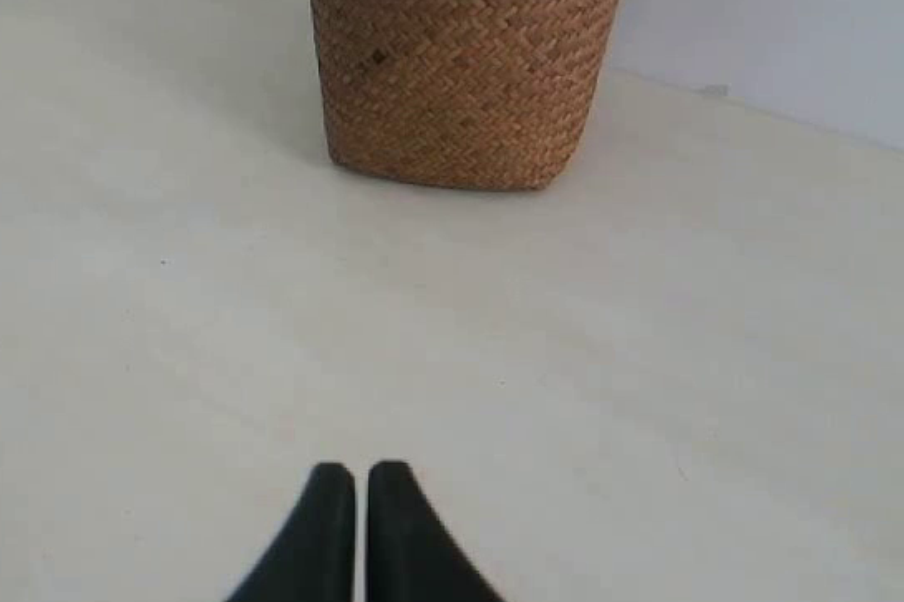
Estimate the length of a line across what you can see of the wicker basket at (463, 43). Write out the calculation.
Physical span ~ 18.4 cm
Edges: (320, 63), (599, 63)
Apparent span = 599 - 320 = 279 px
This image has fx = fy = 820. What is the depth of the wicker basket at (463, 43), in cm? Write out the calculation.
Depth = focal length * physical span / apparent span = 820 * 18.4 / 279 = 54.1 cm
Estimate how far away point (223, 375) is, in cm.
46.8
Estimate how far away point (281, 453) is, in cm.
42.7
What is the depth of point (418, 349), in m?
0.48
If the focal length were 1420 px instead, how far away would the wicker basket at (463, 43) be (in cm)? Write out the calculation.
Depth = focal length * physical span / apparent span = 1420 * 18.4 / 279 = 93.6 cm
